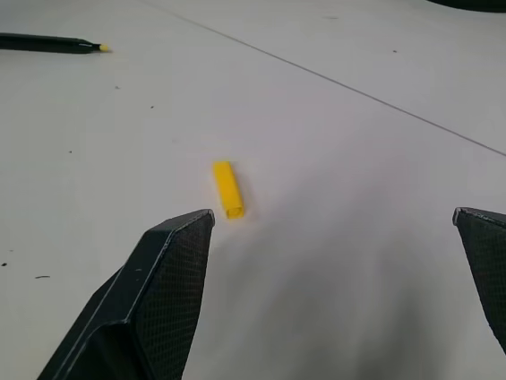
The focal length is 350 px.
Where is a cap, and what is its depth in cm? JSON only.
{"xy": [227, 187], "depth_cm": 16.9}
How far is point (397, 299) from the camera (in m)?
0.14
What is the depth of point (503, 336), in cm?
8.0
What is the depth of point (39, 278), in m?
0.14
